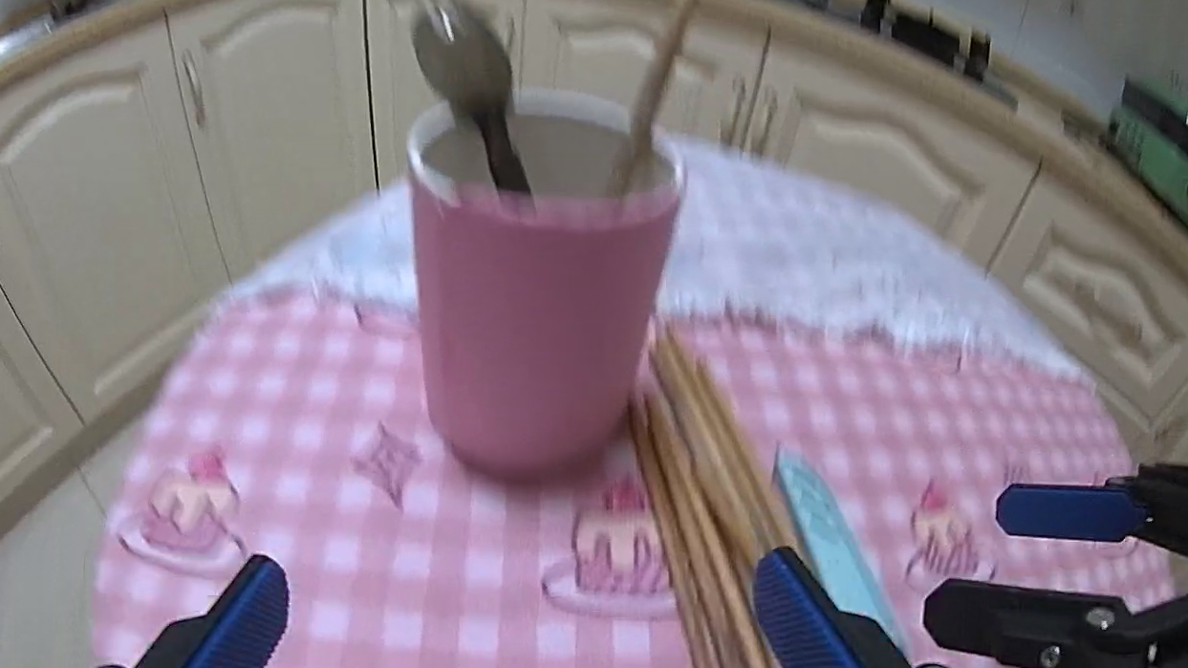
Operator: Not the length, the width: how wide is the pink cup, in centimeters? Roughly is fine.
Robot: Around 7 cm.
Operator: What is the Euclidean distance between the metal spoon seen at x=463, y=58 and the pink cup seen at x=537, y=295, in centimeters? Roughly is fine.
Robot: Around 9 cm.
